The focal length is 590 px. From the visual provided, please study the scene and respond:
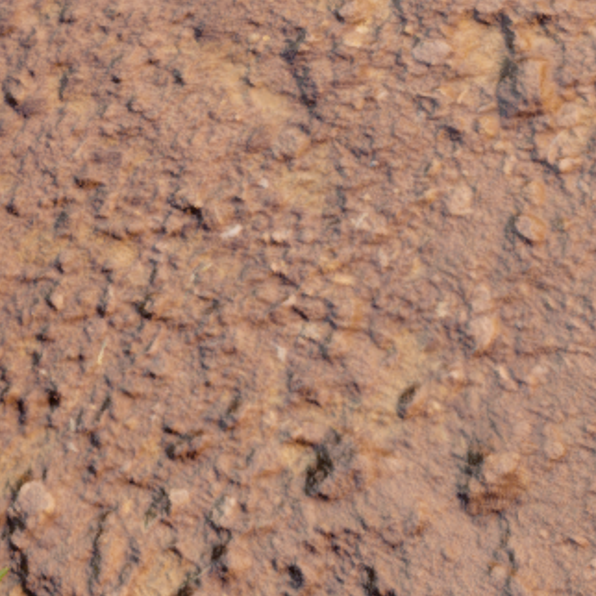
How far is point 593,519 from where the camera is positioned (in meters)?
2.68

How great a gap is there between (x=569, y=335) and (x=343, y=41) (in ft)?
6.96

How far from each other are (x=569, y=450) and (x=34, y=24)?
427 centimetres

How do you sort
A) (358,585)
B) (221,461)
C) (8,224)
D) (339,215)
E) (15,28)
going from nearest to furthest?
(358,585), (221,461), (339,215), (8,224), (15,28)

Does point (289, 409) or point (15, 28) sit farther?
point (15, 28)

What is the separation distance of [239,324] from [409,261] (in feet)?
3.07

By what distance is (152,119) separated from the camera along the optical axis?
359 centimetres

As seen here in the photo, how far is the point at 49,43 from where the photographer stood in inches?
155

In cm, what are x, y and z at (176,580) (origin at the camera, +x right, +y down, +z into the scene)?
(-56, 125, 286)

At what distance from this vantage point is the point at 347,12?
3.59 m

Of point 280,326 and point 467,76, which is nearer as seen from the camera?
point 280,326

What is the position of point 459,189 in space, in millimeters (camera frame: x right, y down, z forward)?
(854, -595, 3139)

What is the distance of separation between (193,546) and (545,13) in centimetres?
344

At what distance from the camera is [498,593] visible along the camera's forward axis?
2.69 m

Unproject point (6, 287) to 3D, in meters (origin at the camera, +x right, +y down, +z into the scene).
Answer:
(-1.71, -0.08, 3.40)

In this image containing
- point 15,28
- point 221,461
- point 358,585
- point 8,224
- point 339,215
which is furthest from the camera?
point 15,28

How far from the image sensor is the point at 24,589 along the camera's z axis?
2946mm

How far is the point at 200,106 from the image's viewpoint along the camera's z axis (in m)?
3.56

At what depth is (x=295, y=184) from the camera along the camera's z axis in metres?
3.30

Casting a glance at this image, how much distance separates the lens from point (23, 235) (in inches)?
137

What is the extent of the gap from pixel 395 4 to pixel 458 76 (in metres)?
0.68

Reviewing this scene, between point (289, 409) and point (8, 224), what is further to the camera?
point (8, 224)

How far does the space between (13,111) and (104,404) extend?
2141mm
